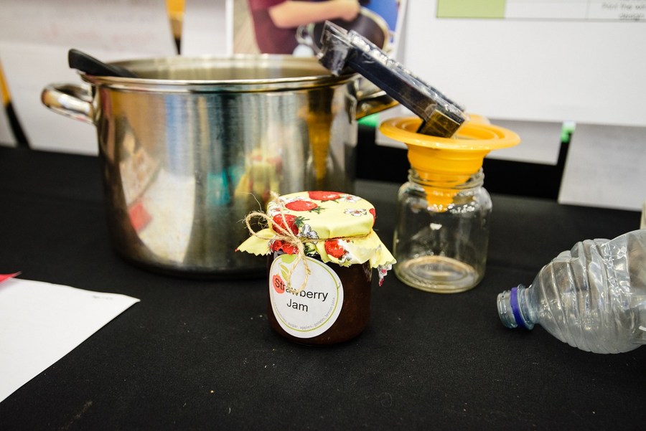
> longest dimension the yellow plastic funnel at (448, 151)
A. 2.8 centimetres
B. 12.9 centimetres
C. 6.0 centimetres
D. 1.3 centimetres
B. 12.9 centimetres
> How much is the width of the large cooking pot at (212, 150)?
A. 28.0 centimetres
B. 13.2 centimetres
C. 59.7 centimetres
D. 6.2 centimetres
A. 28.0 centimetres
> I'd like to know the distance between the large cooking pot at (212, 150) and the yellow plastic funnel at (448, 151).
A. 10.8 centimetres
B. 21.6 centimetres
C. 5.4 centimetres
D. 43.2 centimetres
B. 21.6 centimetres
> Let me know the depth of the large cooking pot at (212, 150).
A. 134.9 centimetres
B. 72.6 centimetres
B. 72.6 centimetres
